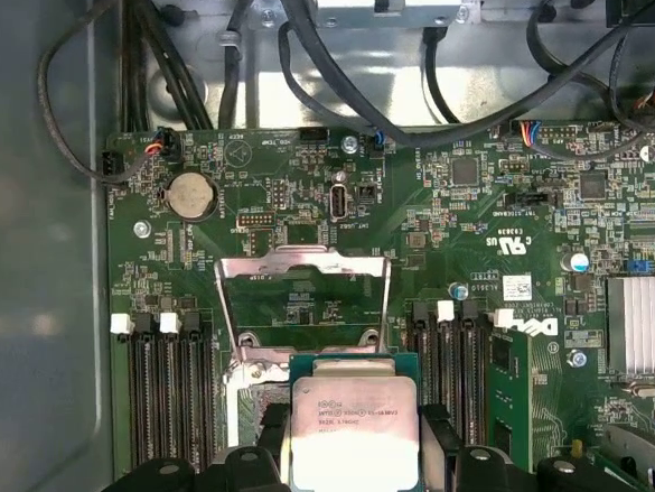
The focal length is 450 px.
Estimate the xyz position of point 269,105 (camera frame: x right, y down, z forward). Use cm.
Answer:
(-2.8, -6.8, 21.5)

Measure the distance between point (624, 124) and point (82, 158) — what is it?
23.7cm

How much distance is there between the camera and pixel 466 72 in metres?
0.213

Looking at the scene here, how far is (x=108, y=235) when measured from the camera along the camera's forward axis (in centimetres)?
20.2

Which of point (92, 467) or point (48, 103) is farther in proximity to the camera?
point (92, 467)

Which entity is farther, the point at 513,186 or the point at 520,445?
the point at 513,186

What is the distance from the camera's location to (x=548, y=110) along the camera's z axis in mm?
210

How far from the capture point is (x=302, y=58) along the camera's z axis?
215 millimetres

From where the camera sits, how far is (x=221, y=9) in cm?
21.4

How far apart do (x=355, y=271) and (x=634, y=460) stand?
0.126m

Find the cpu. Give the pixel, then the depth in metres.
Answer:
(353, 427), 0.150 metres

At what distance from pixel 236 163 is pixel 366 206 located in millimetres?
62

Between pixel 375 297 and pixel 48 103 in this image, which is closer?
pixel 48 103

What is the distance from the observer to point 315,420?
150mm

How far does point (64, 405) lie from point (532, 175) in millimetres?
217

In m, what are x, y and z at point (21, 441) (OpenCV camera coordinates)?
(-0.102, 0.065, 0.146)

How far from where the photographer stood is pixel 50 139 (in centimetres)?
16.6

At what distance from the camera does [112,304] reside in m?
0.200
